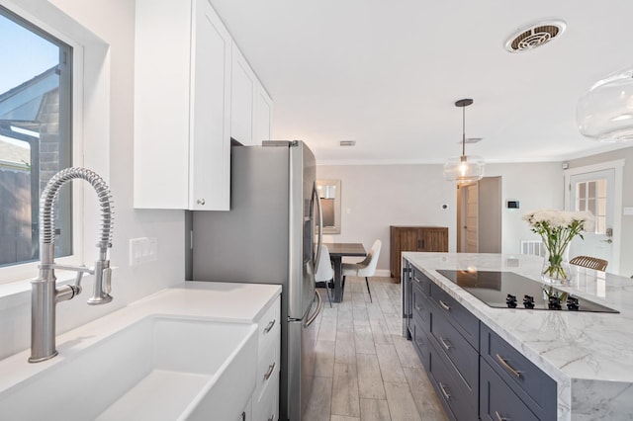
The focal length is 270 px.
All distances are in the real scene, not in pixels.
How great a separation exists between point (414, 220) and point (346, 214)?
143cm

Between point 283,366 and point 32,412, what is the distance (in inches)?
43.3

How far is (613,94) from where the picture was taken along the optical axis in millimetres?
1312

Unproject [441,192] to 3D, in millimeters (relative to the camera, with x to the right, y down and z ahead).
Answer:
(2603, -381, 5523)

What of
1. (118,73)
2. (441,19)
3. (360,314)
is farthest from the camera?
(360,314)

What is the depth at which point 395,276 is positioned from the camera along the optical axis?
513 cm

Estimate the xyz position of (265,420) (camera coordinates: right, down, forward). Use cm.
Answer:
(-25, 103, 130)

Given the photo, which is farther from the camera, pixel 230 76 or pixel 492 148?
pixel 492 148

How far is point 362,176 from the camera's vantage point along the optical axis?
5648mm

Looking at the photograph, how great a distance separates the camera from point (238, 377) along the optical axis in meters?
0.83

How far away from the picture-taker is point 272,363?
1.40 meters

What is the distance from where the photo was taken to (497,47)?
1735 millimetres

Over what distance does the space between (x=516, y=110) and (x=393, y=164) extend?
2.84m

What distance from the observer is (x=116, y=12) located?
3.73ft

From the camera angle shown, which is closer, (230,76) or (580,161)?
(230,76)

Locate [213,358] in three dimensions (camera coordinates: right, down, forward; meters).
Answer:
(-0.42, 0.60, 1.08)

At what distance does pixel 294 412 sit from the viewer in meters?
1.52

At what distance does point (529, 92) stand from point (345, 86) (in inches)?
66.0

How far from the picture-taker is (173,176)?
1.22 m

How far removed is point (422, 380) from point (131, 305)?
6.79ft

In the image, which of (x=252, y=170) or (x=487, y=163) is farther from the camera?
(x=487, y=163)

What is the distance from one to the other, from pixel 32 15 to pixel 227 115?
800 millimetres

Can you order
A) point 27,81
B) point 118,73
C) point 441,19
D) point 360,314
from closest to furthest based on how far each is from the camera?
point 27,81
point 118,73
point 441,19
point 360,314
